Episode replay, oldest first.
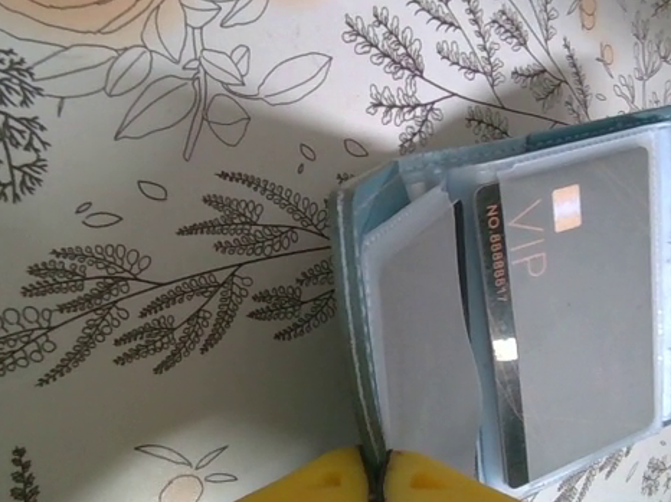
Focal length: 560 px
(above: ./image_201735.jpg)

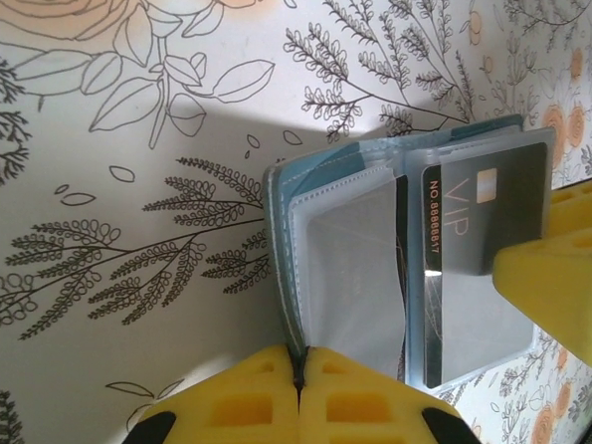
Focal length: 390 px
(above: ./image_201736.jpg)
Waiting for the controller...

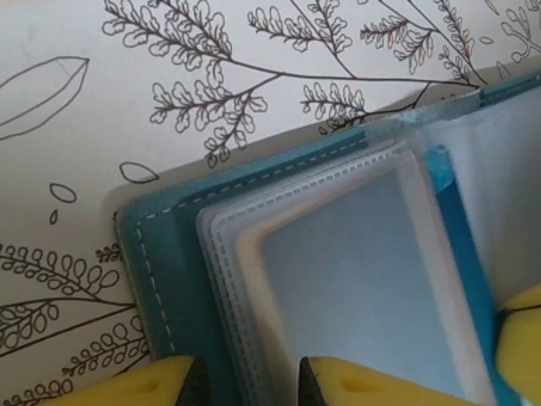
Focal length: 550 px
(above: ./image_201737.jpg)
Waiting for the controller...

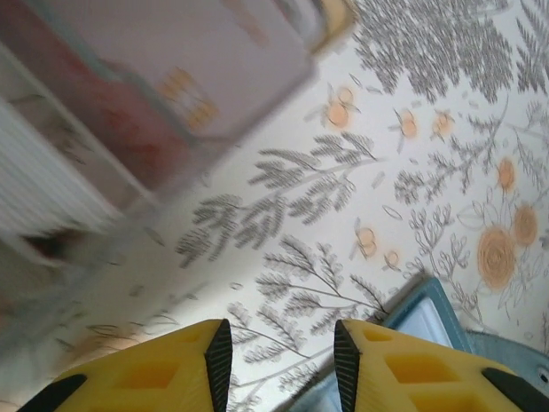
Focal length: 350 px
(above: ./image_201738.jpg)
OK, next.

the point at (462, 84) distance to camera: 8.3 inches
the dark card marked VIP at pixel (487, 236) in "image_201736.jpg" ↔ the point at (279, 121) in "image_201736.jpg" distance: 3.3 inches
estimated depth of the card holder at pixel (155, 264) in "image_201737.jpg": 3.6 inches
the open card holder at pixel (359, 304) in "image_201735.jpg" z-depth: 3.4 inches
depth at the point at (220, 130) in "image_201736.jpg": 3.8 inches
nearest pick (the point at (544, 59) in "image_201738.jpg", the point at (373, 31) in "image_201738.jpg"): The point at (373, 31) in "image_201738.jpg"
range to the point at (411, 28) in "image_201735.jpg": 5.5 inches
